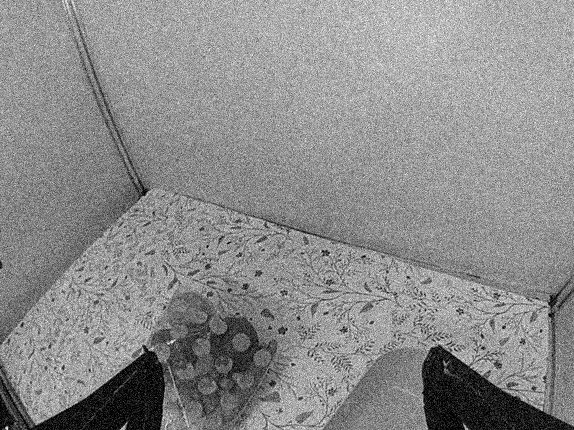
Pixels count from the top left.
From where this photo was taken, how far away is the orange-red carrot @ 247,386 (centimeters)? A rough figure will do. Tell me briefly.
Its depth is about 39 centimetres.
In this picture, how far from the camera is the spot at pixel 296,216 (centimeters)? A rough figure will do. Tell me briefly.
Somewhere near 68 centimetres.
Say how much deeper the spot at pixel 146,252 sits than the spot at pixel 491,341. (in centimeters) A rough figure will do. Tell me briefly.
I'd say 27 centimetres.
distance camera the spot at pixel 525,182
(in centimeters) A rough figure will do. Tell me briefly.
The spot at pixel 525,182 sits about 38 centimetres away.
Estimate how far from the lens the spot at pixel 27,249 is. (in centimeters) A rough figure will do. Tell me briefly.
Approximately 61 centimetres.
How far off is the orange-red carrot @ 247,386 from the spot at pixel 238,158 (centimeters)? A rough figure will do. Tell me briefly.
Around 45 centimetres, point to point.
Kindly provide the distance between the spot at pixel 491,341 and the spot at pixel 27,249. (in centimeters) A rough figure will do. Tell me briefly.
Just about 108 centimetres.
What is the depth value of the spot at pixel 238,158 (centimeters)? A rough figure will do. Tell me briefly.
Somewhere near 65 centimetres.
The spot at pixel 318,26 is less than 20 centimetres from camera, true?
no
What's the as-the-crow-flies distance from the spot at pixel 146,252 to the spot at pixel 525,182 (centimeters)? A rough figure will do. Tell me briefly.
Estimated: 81 centimetres.
